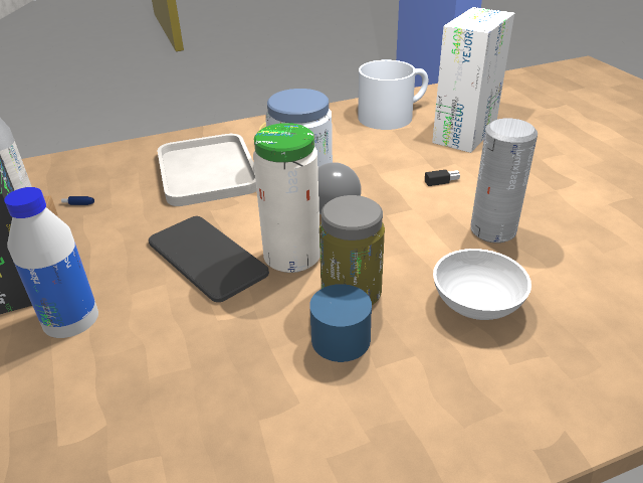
Input: Depth estimate for the plug located at (x=78, y=200), please.
Options: 753 mm | 4941 mm | 1409 mm | 2639 mm
Output: 753 mm
Input: Depth estimate for the jar located at (x=353, y=244), please.
Options: 1788 mm | 534 mm | 799 mm | 1195 mm
Output: 534 mm
Input: Depth estimate for the spot at pixel (x=490, y=224), please.
Options: 360 mm | 656 mm
Output: 656 mm
Input: Depth estimate for the spot at pixel (x=481, y=191), please.
Options: 2286 mm | 645 mm | 1214 mm | 4302 mm
Output: 645 mm
Input: Depth estimate for the spot at pixel (x=357, y=260), please.
Options: 167 mm | 301 mm | 542 mm | 93 mm
Output: 542 mm
Input: Depth estimate for the spot at pixel (x=374, y=222), please.
Options: 531 mm | 2013 mm | 273 mm | 1034 mm
Output: 531 mm
Input: i need the depth for the spot at pixel (x=634, y=430)
Options: 1400 mm | 469 mm | 810 mm
Output: 469 mm
